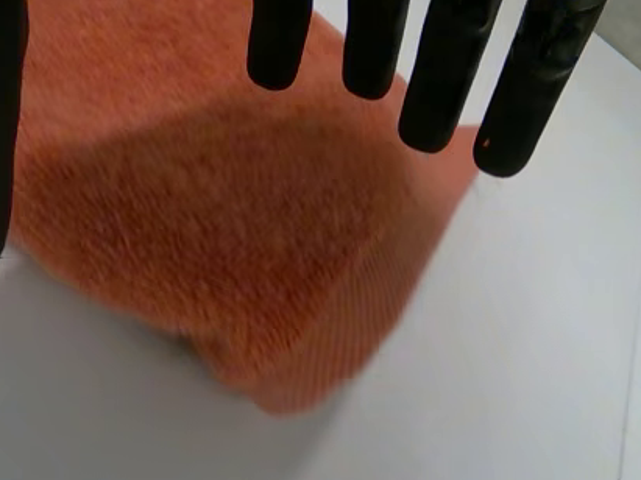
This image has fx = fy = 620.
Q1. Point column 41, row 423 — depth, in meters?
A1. 0.127 m.

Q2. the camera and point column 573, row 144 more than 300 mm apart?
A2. Yes.

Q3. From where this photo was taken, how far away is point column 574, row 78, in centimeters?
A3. 46.2 cm.

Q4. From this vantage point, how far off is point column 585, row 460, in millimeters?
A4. 211 mm.

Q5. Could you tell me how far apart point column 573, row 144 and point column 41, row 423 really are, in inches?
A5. 13.3 in.

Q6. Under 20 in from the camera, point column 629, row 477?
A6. Yes.

